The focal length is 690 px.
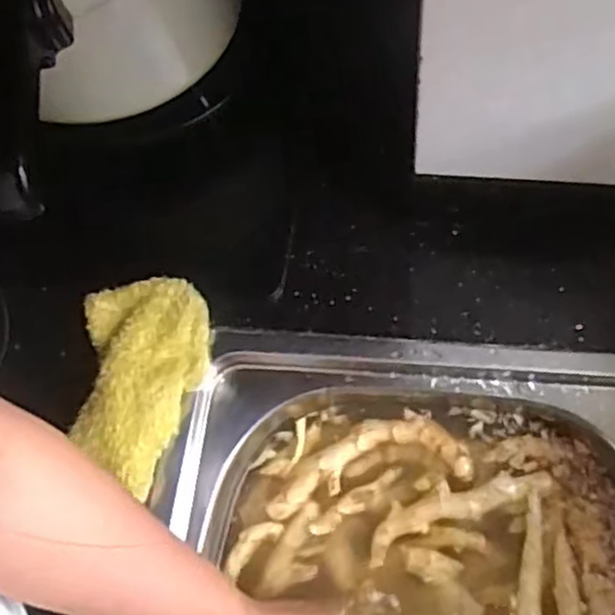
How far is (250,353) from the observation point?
0.587 m

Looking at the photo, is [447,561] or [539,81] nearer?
[539,81]

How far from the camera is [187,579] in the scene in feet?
1.586

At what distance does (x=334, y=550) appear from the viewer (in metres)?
0.603

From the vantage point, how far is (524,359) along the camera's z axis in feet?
1.811

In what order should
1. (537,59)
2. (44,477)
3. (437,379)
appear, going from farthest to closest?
1. (437,379)
2. (44,477)
3. (537,59)

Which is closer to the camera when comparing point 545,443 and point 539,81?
point 539,81

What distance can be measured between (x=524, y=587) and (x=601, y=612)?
0.195 ft

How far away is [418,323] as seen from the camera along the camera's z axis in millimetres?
573

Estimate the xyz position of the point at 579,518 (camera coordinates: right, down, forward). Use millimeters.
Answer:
(222, 169, 573)

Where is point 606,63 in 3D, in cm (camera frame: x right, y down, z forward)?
(18.1, -14.6, 38.0)

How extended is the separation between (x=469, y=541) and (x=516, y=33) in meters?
0.404

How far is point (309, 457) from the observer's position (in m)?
0.620

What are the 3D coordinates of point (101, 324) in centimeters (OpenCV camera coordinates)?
(-16.3, 1.0, 59.2)

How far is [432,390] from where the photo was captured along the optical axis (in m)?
0.575

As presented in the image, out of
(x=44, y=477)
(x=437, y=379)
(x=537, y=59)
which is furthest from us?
(x=437, y=379)

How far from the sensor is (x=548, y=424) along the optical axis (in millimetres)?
599

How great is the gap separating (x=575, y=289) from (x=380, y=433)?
0.679 feet

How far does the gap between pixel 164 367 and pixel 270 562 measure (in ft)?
0.583

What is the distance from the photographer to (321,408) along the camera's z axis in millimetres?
628

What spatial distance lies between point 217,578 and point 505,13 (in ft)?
1.315

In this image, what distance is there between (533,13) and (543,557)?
42.8cm
